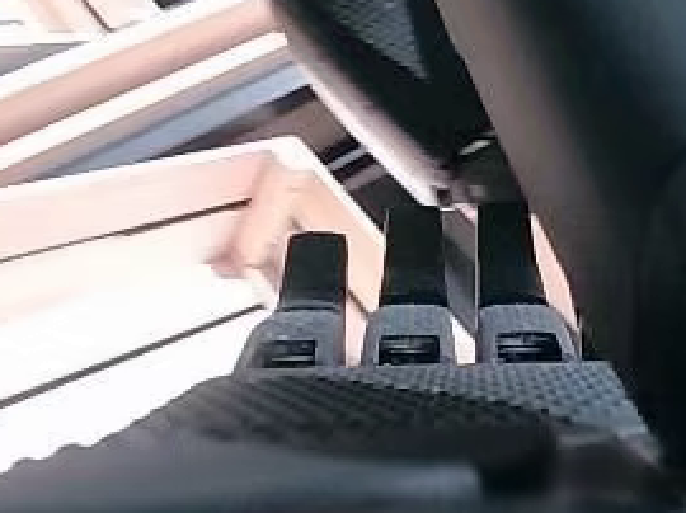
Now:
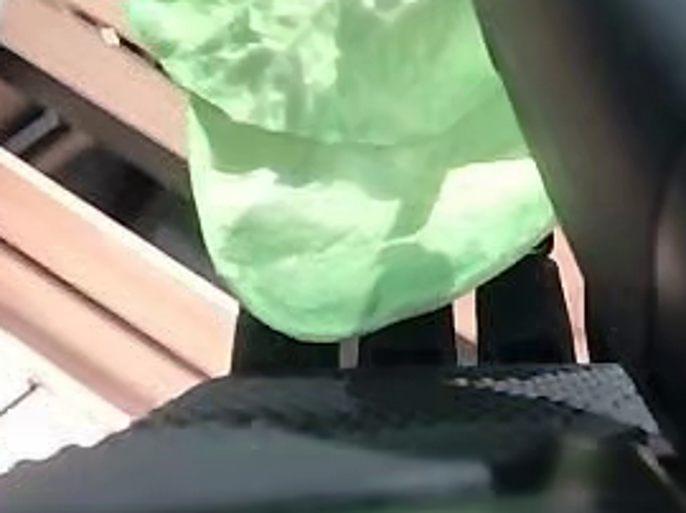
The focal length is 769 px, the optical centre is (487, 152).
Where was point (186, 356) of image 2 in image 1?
hidden
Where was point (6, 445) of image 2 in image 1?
hidden
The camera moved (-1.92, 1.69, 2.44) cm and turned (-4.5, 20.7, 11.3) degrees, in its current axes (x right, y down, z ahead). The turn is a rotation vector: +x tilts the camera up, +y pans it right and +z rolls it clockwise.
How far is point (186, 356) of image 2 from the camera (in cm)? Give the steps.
In image 1: hidden, so can't triangulate
Depth by eye ~ 53.1 cm
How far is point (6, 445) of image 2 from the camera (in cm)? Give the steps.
In image 1: hidden, so can't triangulate
Depth by eye ~ 49.8 cm
